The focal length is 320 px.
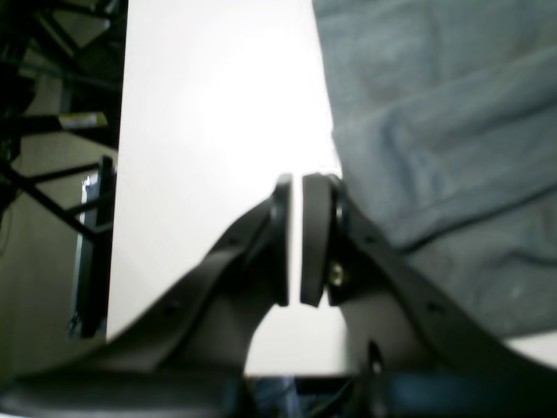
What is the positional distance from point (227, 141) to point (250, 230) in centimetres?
16.2

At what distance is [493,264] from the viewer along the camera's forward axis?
124 mm

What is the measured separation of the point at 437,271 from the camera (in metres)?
0.135

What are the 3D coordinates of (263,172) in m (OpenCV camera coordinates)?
(-0.010, -0.024, 0.212)

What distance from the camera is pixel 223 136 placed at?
24.3 cm

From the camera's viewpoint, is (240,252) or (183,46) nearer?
(240,252)

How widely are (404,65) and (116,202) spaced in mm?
267

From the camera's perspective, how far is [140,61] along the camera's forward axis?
345 millimetres

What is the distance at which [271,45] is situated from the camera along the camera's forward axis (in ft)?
0.778

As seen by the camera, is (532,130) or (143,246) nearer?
(532,130)

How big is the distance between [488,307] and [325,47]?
179 millimetres

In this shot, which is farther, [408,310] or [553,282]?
[553,282]

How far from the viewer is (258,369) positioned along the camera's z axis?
179mm

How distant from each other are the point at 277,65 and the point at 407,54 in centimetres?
9.4

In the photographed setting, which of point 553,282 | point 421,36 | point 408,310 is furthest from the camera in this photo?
point 421,36

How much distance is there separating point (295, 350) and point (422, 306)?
0.122 metres

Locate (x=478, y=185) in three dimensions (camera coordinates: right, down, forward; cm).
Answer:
(9.0, -1.1, 13.4)

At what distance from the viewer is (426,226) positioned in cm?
14.1

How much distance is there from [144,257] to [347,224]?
0.217m

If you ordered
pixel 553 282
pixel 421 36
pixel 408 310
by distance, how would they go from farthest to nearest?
pixel 421 36, pixel 553 282, pixel 408 310

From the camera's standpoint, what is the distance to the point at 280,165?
206 millimetres

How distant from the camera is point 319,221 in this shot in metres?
0.092

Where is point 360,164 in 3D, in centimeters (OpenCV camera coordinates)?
(4.4, -2.4, 16.5)
